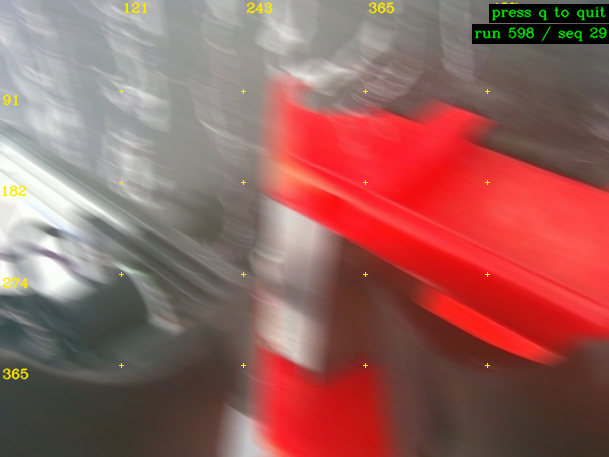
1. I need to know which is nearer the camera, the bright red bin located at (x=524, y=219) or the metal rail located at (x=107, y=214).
bright red bin
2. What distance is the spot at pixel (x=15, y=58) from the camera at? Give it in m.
0.327
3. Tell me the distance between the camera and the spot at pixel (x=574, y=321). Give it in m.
0.062
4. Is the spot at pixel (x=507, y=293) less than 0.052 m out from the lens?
no
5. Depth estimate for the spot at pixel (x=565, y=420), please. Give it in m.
0.036
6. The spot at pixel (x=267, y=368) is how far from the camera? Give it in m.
0.168
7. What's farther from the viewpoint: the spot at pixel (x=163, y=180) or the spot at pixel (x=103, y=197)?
spot at pixel (x=103, y=197)
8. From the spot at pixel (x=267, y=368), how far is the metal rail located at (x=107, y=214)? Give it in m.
0.245
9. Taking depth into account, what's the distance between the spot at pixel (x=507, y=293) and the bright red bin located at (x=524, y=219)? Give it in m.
0.041
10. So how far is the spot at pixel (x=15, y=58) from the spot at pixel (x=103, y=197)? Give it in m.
0.124
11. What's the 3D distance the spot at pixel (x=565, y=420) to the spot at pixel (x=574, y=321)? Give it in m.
0.033
